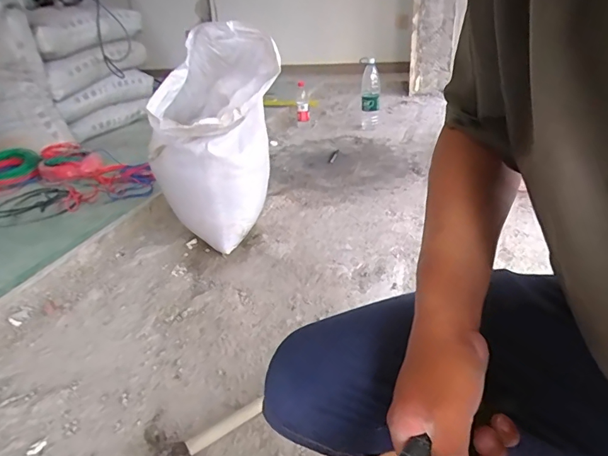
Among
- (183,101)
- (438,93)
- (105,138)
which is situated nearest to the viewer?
(183,101)

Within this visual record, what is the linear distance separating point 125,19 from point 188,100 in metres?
0.889

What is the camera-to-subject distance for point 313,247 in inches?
42.75

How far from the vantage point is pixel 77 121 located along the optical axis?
5.785ft

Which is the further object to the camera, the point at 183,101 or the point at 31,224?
the point at 31,224

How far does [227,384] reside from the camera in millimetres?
718

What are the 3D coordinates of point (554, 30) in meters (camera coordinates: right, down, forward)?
(0.130, -0.102, 0.218)

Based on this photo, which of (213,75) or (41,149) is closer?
(213,75)

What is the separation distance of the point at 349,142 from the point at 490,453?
164.3cm

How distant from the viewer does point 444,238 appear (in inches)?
14.02

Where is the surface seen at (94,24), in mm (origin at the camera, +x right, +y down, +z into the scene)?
(-773, -753, 1558)

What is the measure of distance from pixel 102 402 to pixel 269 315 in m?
0.330

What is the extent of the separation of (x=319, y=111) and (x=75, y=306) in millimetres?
1633

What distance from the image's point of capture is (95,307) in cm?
95.3

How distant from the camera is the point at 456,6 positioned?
221.0 centimetres

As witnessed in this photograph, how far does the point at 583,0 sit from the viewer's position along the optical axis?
20.4 cm

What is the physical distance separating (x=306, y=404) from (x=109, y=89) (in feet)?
5.869

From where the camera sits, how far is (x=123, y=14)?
5.418ft

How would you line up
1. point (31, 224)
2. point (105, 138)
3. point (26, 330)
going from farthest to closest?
point (105, 138) → point (31, 224) → point (26, 330)

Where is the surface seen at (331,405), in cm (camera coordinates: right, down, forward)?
(2.6, 16.3, 38.7)

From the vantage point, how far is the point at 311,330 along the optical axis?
458mm

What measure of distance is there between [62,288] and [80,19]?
38.73 inches
